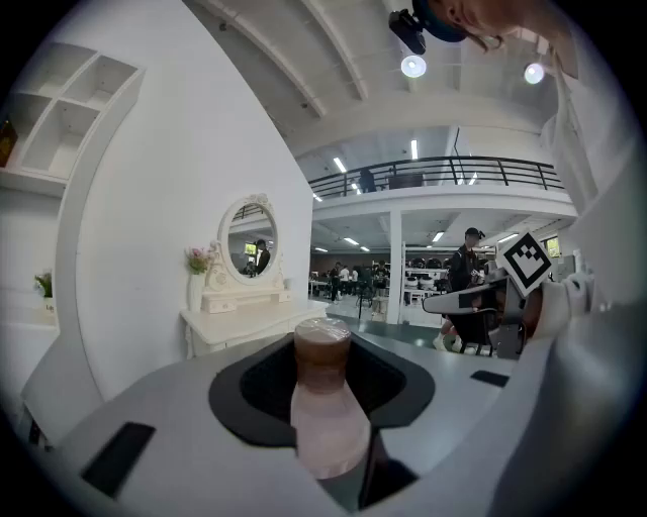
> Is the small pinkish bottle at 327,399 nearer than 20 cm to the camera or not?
Yes
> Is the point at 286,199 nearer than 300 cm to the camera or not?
Yes
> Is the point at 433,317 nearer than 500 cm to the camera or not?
Yes
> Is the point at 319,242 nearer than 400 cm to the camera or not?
No
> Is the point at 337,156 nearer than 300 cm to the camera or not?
No
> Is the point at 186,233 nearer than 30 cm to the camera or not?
No
